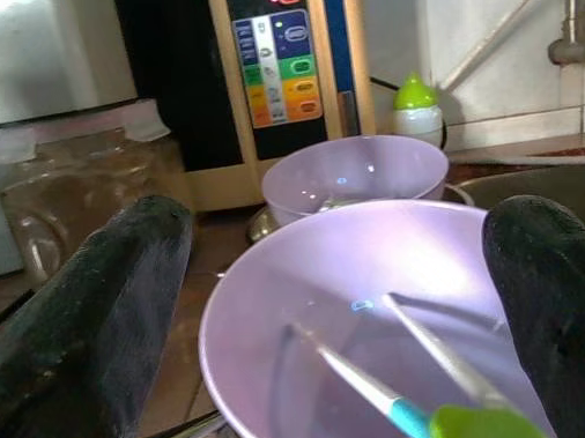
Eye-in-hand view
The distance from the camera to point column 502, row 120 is 59.5 centimeters.
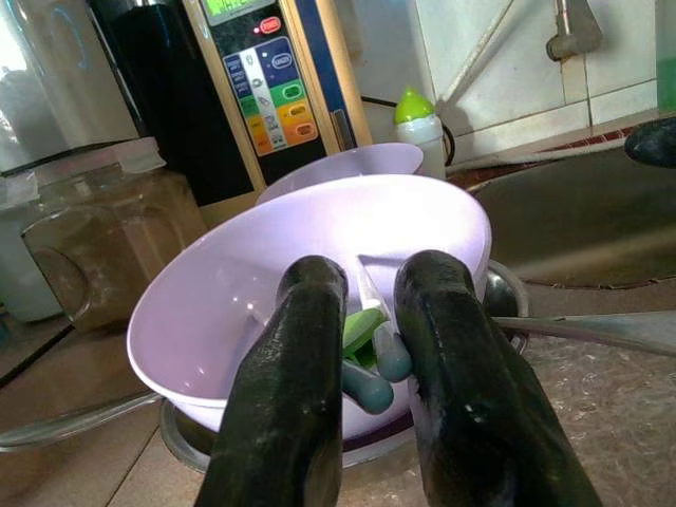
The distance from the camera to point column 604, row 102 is 55.4 centimeters.
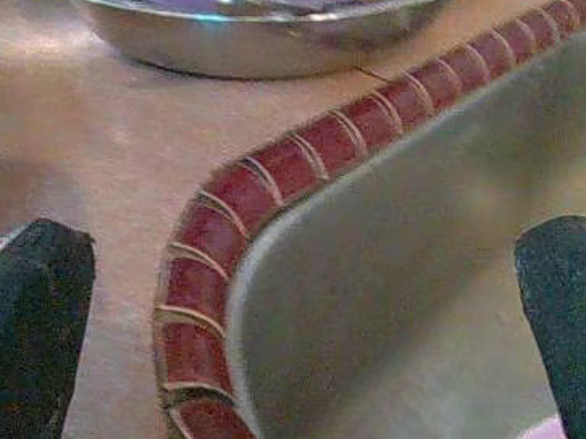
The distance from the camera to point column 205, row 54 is 22.0 centimeters.
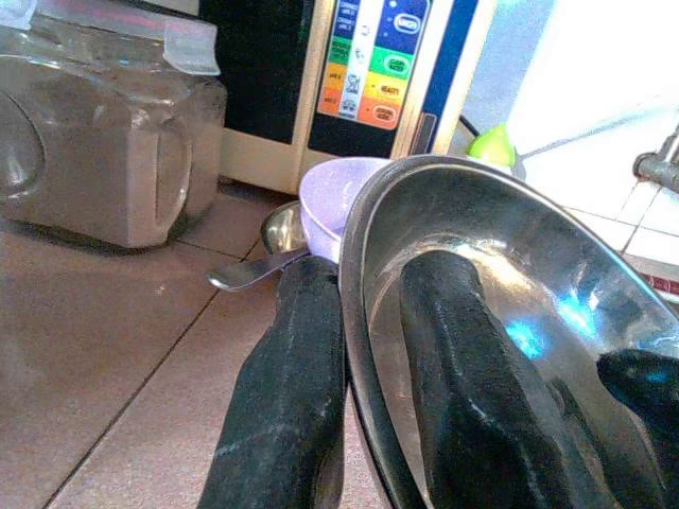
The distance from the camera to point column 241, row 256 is 31.3 centimeters.
